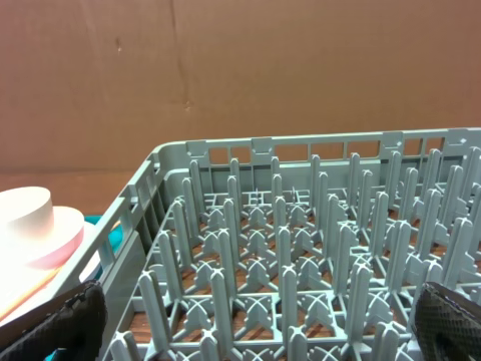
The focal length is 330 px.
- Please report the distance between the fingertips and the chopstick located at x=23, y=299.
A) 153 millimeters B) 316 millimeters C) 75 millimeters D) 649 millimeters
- B)
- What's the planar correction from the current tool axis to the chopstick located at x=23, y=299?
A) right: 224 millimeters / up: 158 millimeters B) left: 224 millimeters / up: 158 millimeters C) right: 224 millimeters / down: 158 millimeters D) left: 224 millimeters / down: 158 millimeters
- D)
